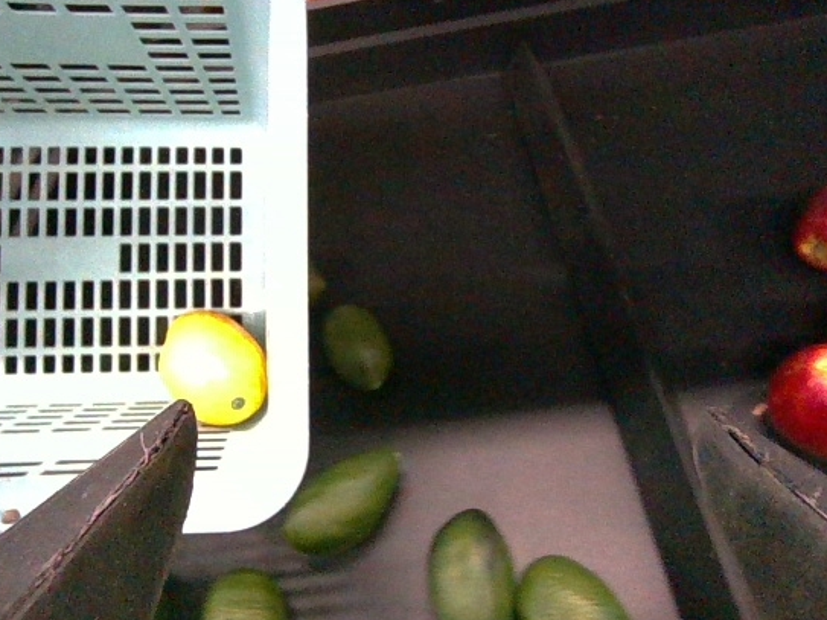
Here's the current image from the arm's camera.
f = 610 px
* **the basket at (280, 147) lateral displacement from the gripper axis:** left 60 millimeters
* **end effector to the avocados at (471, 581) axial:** 172 millimeters
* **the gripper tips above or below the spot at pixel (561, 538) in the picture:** above
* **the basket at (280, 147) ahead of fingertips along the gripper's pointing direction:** 194 millimeters
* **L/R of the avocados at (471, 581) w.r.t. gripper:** right
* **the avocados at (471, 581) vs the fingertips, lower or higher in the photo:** lower
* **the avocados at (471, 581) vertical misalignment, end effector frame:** down 294 millimeters
